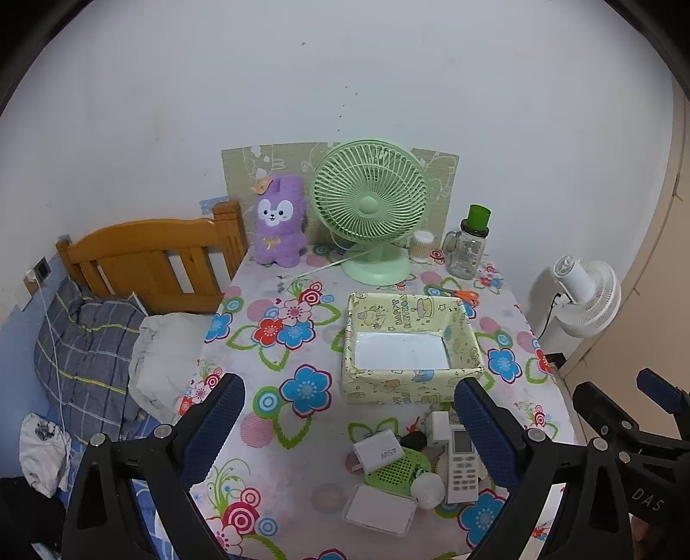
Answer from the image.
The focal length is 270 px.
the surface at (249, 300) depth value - 56 centimeters.
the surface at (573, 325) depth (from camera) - 63 centimeters.
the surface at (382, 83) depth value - 44 centimeters.
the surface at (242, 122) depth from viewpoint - 49 centimeters.
